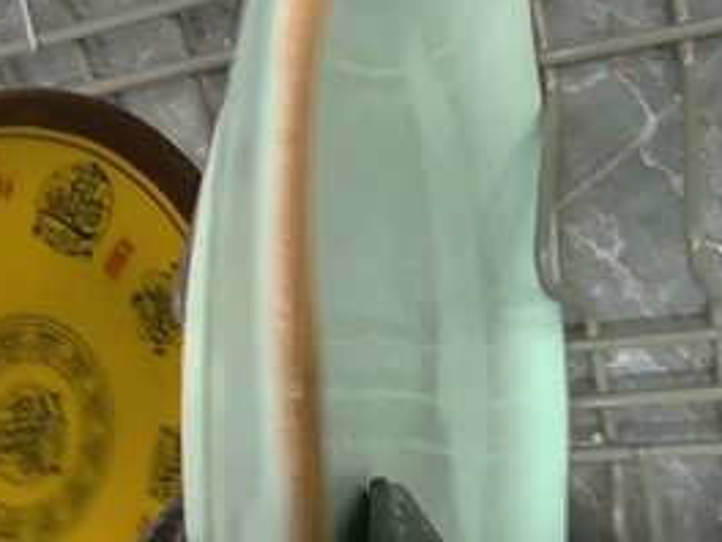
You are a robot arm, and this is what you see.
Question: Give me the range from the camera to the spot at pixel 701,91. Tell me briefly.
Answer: The spot at pixel 701,91 sits about 23.9 cm away.

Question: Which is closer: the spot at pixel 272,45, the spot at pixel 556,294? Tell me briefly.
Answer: Going with the spot at pixel 272,45.

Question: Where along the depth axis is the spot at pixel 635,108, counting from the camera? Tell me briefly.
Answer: It's roughly 24.5 cm from the lens.

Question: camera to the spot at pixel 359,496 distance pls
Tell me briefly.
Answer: It's about 13.8 cm away.

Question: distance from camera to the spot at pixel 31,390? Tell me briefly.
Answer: Estimated at 24.5 cm.

